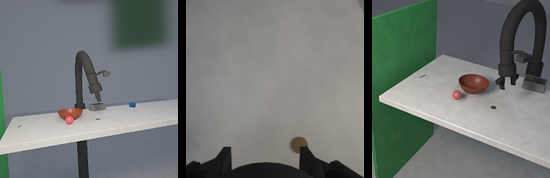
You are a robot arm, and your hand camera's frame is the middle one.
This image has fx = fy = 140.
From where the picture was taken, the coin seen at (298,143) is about 225 millimetres away.
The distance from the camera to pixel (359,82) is 245 millimetres.
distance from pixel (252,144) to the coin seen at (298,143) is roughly 71 millimetres
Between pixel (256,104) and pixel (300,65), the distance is 98 millimetres.
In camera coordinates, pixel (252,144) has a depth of 222 millimetres.
